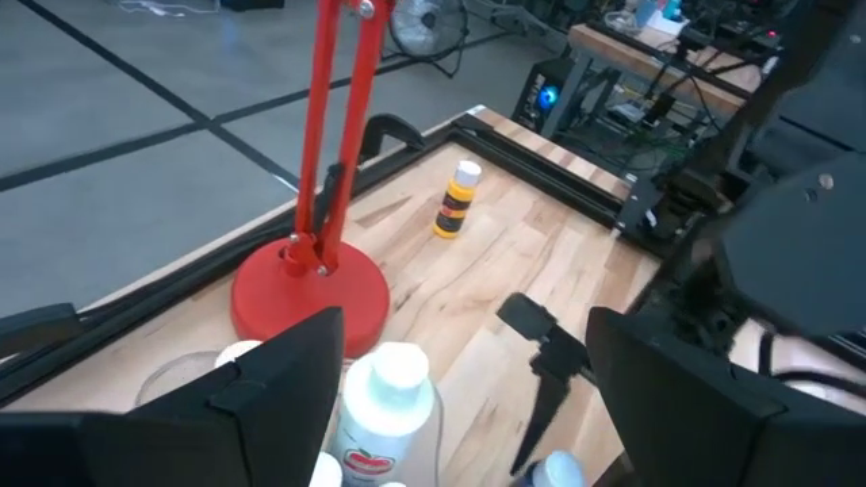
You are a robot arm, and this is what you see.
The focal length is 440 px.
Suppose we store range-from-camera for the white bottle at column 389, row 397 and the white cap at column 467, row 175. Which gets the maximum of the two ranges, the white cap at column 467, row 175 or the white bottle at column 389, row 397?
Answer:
the white cap
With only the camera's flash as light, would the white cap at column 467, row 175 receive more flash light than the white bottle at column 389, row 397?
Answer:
no
